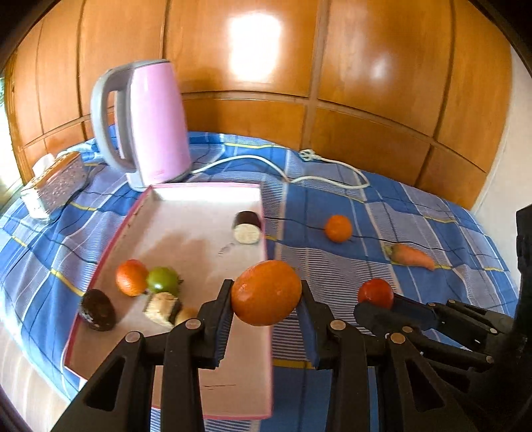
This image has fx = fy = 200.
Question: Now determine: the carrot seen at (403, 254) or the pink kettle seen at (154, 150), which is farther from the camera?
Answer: pink kettle

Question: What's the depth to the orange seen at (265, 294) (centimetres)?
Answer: 9.4

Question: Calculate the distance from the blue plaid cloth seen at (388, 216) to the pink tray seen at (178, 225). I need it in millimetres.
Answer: 376

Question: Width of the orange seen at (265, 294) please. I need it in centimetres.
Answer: 3.7

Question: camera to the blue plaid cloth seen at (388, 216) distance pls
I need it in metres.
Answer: 0.348

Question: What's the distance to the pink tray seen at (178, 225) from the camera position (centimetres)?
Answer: 27.0

